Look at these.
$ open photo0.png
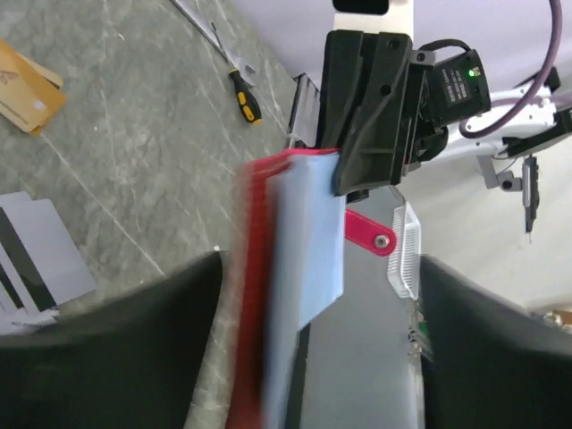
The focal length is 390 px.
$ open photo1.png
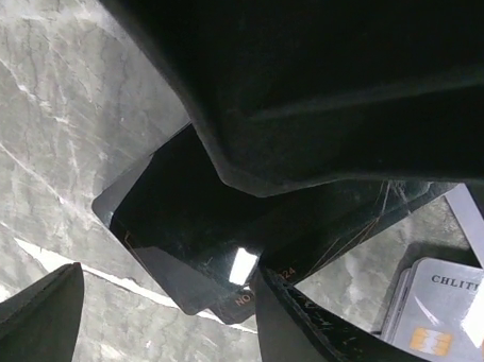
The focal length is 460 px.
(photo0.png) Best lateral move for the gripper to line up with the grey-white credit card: left.
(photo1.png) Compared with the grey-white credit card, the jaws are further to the left in the image.
